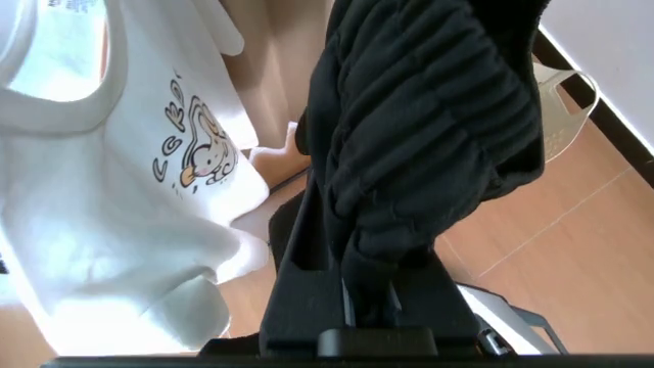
(1) Is it more than 10 centimetres from the camera to point column 60, row 23? Format: JSON
Solution: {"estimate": true}
(2) Depth of point column 548, row 253 from the viewer (cm)? Format: JSON
Solution: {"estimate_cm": 120.7}
(3) Compared with point column 578, row 283, is point column 135, row 18 closer to the camera? Format: JSON
Solution: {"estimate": true}
(4) Point column 51, row 255 or point column 105, row 181, farther from camera? Format: JSON
Solution: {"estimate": "point column 105, row 181"}
(5) What is the distance between the camera and point column 277, row 91 (cm)? Format: JSON
Solution: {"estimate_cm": 97.9}
(6) Give me the direct distance from point column 277, row 91 to point column 578, row 283. Answer in cm. Format: JSON
Solution: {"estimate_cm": 123.6}
